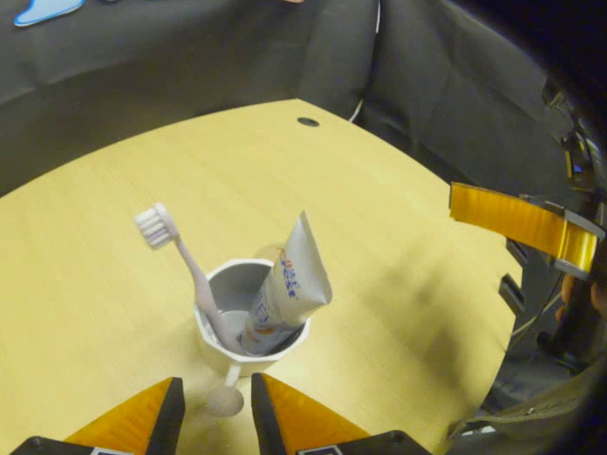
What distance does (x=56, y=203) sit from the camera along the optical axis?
27.8cm

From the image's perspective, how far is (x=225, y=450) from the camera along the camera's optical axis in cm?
14.7

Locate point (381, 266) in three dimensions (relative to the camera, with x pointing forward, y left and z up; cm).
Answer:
(34.0, -10.1, -5.1)

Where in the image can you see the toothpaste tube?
(288, 281)

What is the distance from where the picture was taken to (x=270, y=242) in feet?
1.04

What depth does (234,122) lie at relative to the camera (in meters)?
0.54

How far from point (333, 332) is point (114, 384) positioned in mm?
215

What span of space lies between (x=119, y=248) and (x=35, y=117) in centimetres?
33.7

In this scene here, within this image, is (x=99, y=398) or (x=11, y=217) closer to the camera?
(x=99, y=398)

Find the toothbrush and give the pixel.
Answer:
[203, 286]

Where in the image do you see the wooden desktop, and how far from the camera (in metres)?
(45, 294), 0.182 metres

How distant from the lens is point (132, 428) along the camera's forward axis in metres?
0.06

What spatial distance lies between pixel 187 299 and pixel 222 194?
0.18 m

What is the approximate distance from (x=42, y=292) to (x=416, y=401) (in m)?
0.43

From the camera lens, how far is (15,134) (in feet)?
0.79

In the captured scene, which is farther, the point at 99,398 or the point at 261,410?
the point at 99,398

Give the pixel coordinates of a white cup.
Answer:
(250,340)

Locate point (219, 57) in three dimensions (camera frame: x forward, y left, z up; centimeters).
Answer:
(48.6, 13.8, 43.7)

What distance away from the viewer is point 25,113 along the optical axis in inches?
9.39

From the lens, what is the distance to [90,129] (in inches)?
14.43
